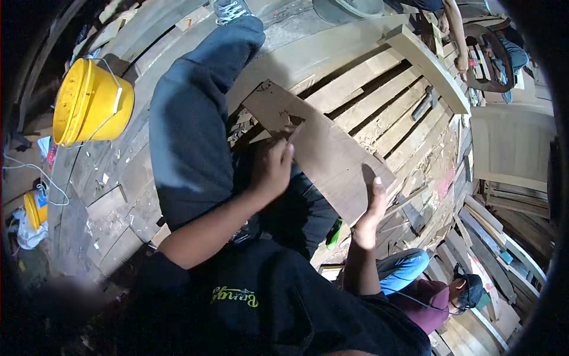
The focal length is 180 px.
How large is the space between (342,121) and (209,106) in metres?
0.438

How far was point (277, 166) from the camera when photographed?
1.113ft

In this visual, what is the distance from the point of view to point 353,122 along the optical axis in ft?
1.893

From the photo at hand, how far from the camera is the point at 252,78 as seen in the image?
527 mm

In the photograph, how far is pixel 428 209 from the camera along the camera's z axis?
945 millimetres

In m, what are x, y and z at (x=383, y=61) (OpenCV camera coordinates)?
(0.421, -0.501, 0.549)

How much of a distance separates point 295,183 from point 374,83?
0.591 m

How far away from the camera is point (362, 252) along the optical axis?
1.042 ft

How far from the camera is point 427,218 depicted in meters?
0.966

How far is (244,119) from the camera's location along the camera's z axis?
0.621 metres

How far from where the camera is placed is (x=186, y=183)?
287 mm

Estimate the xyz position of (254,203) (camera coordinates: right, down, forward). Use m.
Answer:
(-0.052, 0.040, 0.336)

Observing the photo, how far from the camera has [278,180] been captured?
339mm

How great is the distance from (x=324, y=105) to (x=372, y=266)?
19.21 inches

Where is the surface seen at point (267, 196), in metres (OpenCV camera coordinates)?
(-0.027, 0.027, 0.337)
